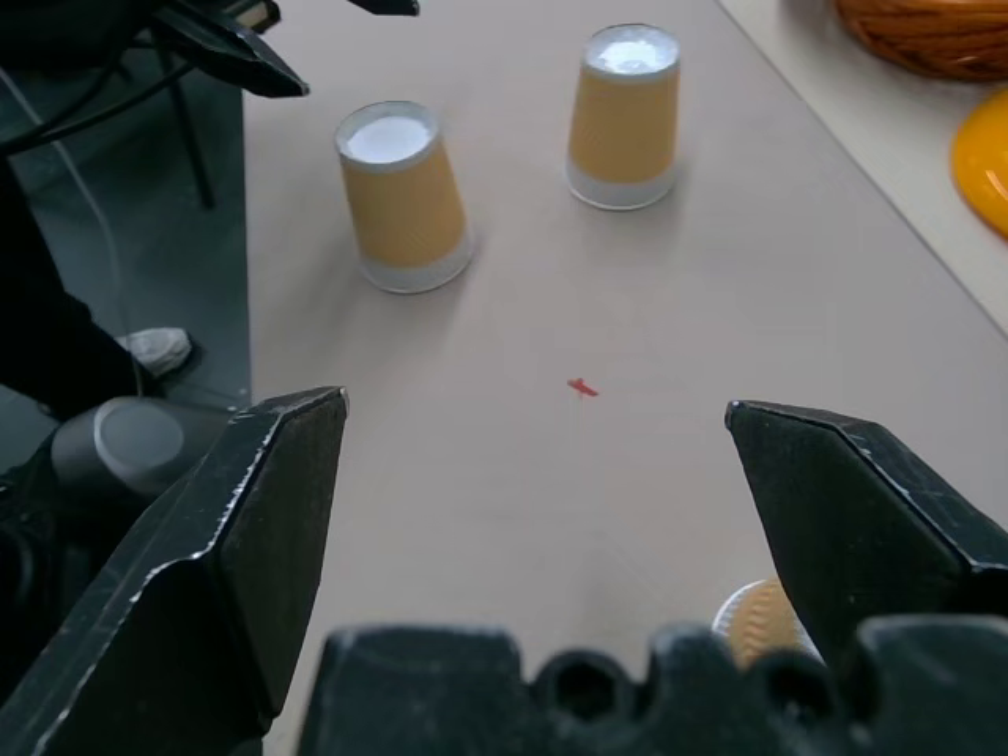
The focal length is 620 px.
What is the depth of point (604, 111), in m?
0.342
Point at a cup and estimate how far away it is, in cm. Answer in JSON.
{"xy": [407, 213], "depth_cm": 32.5}
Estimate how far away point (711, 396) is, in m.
0.316
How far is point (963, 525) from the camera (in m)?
0.061
